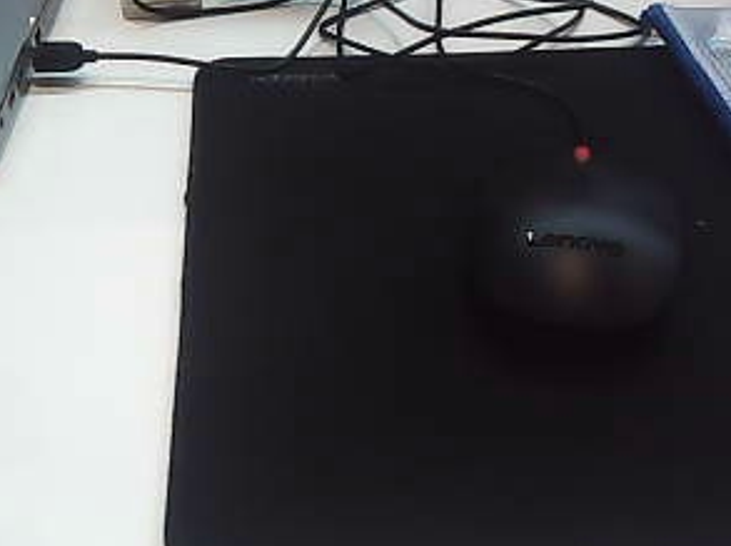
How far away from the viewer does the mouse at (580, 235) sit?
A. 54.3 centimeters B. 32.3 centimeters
B
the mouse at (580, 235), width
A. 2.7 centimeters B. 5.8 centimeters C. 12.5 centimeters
B
